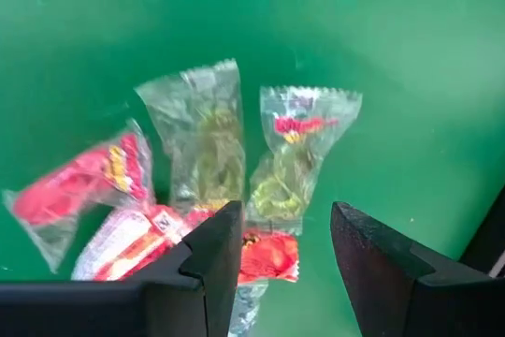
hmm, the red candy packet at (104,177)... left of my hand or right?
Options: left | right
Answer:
left
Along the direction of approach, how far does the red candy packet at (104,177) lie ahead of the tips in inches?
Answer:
0.6 in
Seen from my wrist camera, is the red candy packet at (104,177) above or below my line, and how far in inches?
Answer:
up by 0.4 in
